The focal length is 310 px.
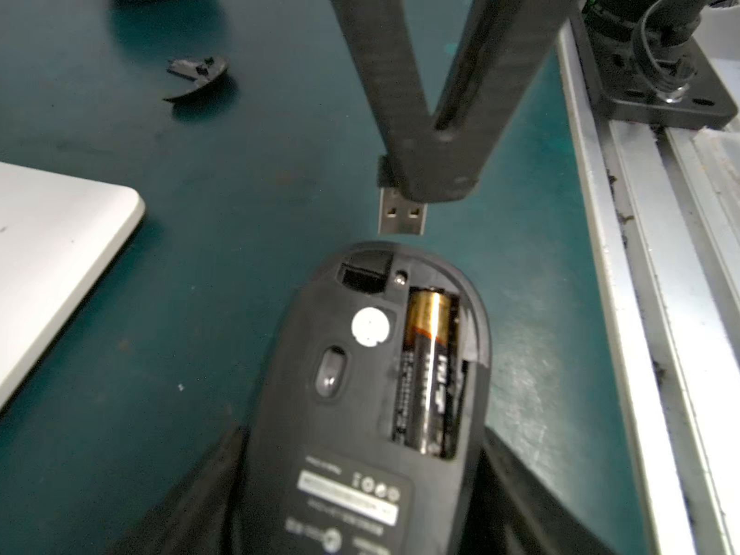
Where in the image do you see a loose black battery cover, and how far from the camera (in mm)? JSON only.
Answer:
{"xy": [199, 76], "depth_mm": 199}

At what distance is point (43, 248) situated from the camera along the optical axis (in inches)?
4.93

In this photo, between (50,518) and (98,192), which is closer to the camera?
(50,518)

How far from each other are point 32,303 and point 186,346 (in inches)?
2.42

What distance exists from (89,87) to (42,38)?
10.0 cm

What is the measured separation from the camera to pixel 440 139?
6.3 centimetres

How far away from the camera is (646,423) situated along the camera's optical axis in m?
0.106

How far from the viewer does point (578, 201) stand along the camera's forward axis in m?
0.154

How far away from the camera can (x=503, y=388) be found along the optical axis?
0.361 feet

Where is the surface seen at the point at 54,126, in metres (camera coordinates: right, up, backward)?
(-0.189, 0.084, -0.177)

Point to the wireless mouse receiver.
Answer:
[403,216]

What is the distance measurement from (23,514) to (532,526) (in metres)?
0.136

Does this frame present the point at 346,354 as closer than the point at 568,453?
Yes

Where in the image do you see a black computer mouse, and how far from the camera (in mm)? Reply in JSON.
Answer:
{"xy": [367, 385], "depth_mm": 72}

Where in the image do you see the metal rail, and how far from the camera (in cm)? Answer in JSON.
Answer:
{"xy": [640, 287], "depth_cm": 13.3}

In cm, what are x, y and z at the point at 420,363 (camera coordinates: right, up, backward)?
(1.2, -1.9, -7.6)

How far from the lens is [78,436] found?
99 millimetres

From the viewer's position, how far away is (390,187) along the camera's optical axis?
7.8 cm

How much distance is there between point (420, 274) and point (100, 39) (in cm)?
32.0

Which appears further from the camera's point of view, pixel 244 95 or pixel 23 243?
pixel 244 95

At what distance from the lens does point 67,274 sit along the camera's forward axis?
119 mm
